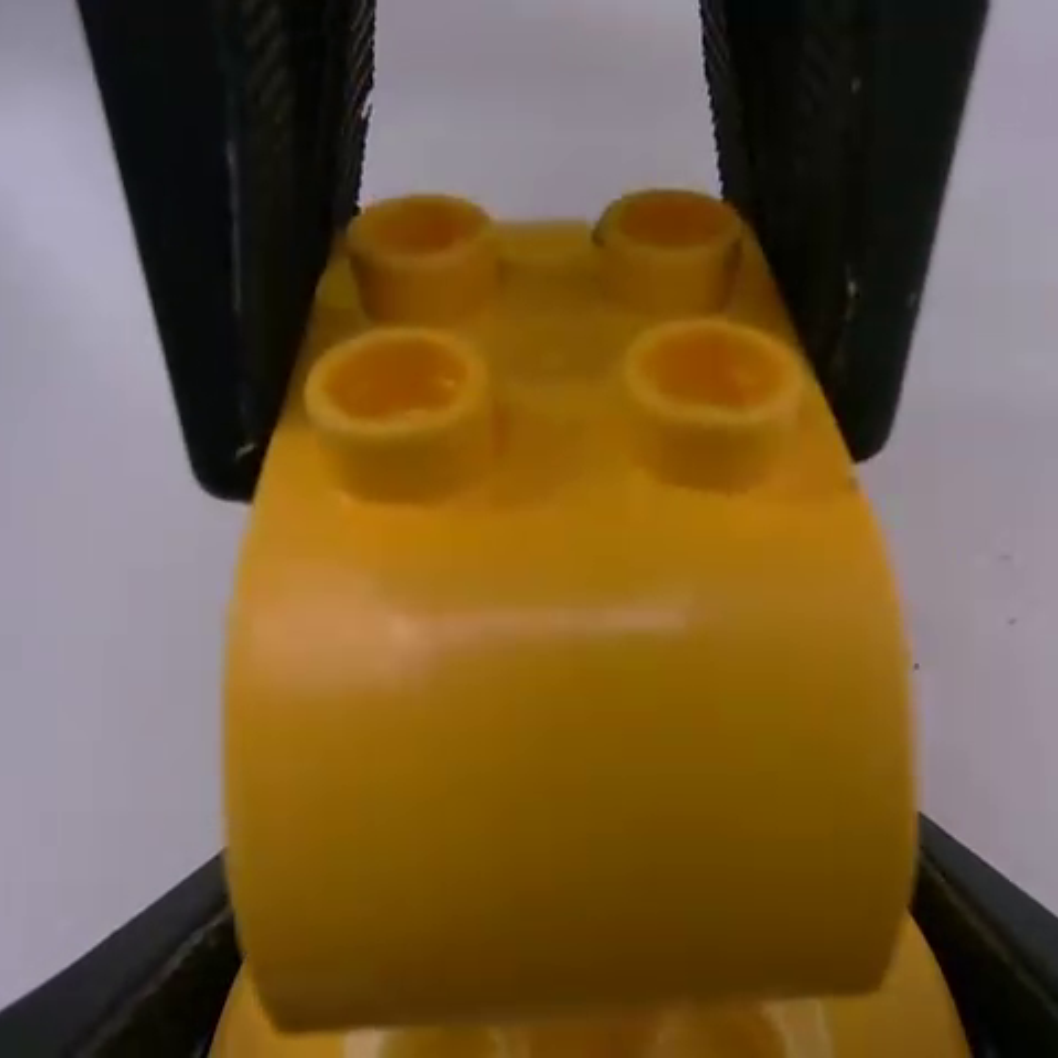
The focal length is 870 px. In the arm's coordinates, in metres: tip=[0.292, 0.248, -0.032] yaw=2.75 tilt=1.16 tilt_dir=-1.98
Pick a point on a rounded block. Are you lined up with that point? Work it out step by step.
Rounded block: at (565, 638)
Going straight down, the gripper lands at: (595, 856)
Offset right in the picture ≈ -0.002 m
Offset up in the picture ≈ -0.011 m (measured parallel to the ground, though from here the point appears above the landing spot)
Picture right, in the arm's axes = (cos(yaw), sin(yaw)) = (cos(2.75), sin(2.75)) = (-0.924, 0.382)
Picture up, in the arm's axes = (-sin(yaw), cos(yaw)) = (-0.382, -0.924)
Move = offset right · picture right + offset up · picture up = -0.002 · (-0.924, 0.382) + (-0.011) · (-0.382, -0.924) = (0.006, 0.009) m
Target = tip + move = (0.292, 0.248) + (0.006, 0.009) = (0.298, 0.257) m
Distance to move = √(0.006² + 0.009²) = 0.011 m
Lined up (within 0.02 m)? 0.011 < 0.02, so yes
